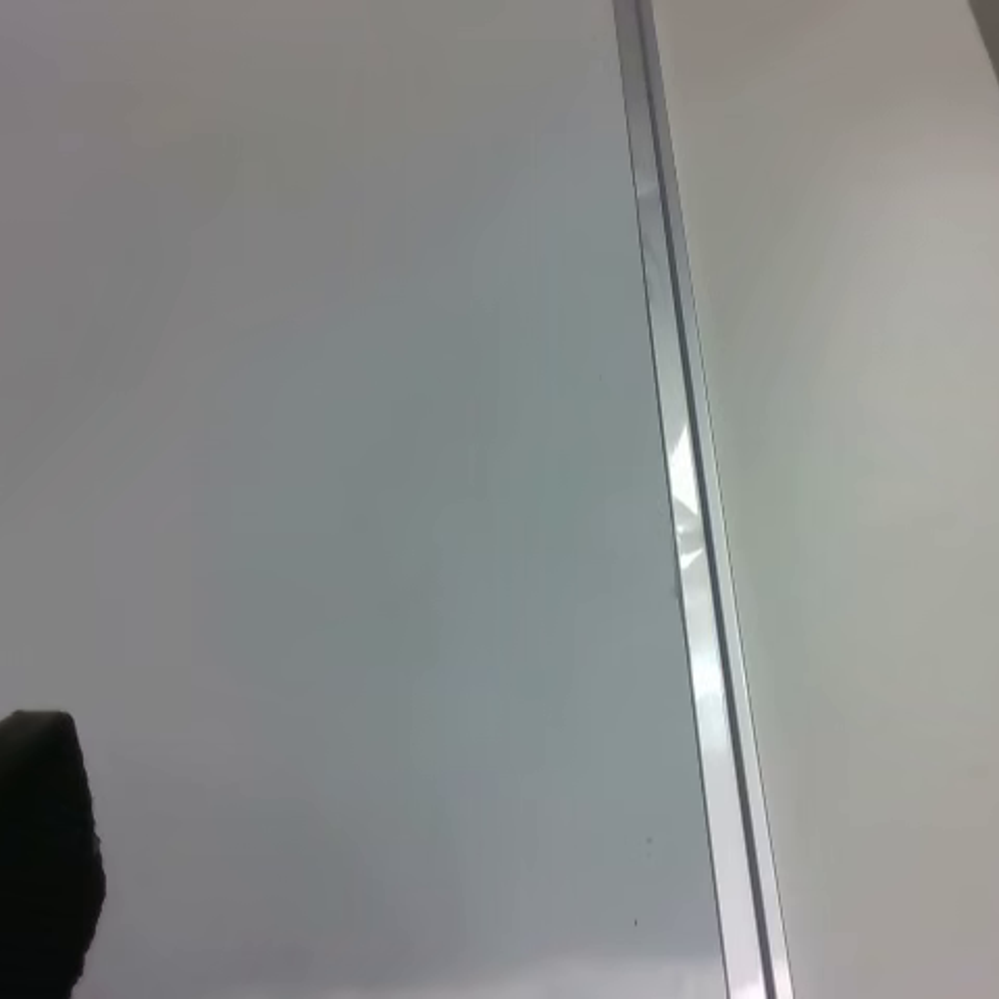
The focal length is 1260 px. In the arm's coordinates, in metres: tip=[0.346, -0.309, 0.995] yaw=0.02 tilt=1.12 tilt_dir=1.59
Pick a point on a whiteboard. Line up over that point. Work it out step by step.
Whiteboard: at (300, 417)
Going straight down, the gripper lands: below the image
Error right in the image ≈ -0.095 m
Error up in the image ≈ 0.267 m
Image right, in the arm's axes = (cos(yaw), sin(yaw)) = (cos(0.02), sin(0.02)) = (1.000, 0.020)
Image up, in the arm's axes = (-sin(yaw), cos(yaw)) = (-0.020, 1.000)
Move = error right * image right + error up * image up = -0.095 * (1.000, 0.020) + 0.267 * (-0.020, 1.000) = (-0.100, 0.265) m
Target = tip + move = (0.346, -0.309) + (-0.100, 0.265) = (0.246, -0.044) m
Length of the move = sqrt((-0.100)^2 + 0.265^2) = 0.283 m
Lined up already (within 0.02 m)? 0.283 >= 0.02, so no
